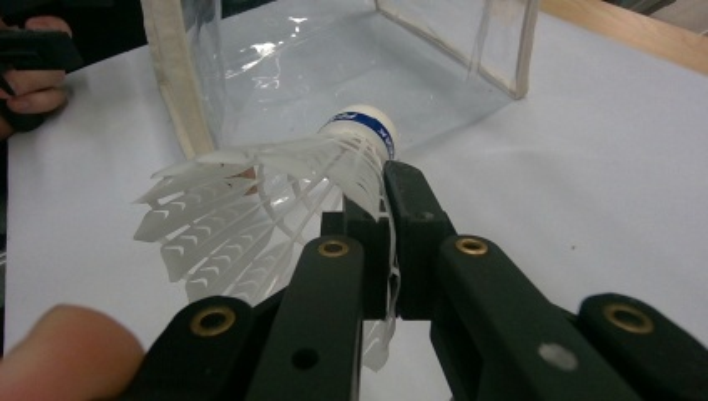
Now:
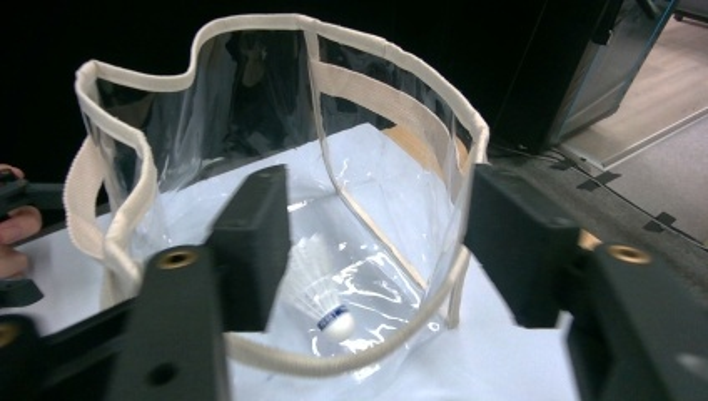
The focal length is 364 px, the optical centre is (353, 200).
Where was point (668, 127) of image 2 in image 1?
out of view
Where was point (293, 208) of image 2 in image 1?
[330, 26]
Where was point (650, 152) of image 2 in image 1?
out of view
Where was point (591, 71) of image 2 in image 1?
out of view
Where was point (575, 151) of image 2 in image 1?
hidden
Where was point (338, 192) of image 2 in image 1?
[377, 9]
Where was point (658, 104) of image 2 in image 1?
out of view
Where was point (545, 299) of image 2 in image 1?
on the gripper
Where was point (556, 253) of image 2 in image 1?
on the gripper
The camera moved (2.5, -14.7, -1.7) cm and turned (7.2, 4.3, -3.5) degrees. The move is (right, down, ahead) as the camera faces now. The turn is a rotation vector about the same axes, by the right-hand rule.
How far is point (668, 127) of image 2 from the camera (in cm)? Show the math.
In image 1: out of view, so can't triangulate
Depth ≈ 177.2 cm
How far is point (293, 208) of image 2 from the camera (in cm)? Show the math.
In image 1: (330, 26)
Lens distortion: small
Corrected for the turn = (330, 26) rotated by (-7.2, -4.3, 3.5) degrees = (313, 77)
Shift in y = 77 - 208 = -131 px
Pixels from centre = 77 - 200 = -123 px
Depth = (focal length · move down - pixels from centre · move ahead) / shift = (364 · (-14.7) - (-123) · (-1.7)) / (-131) = (-5350.8 - 209.1) / (-131) = -5559.9 / (-131) = 42.4 cm
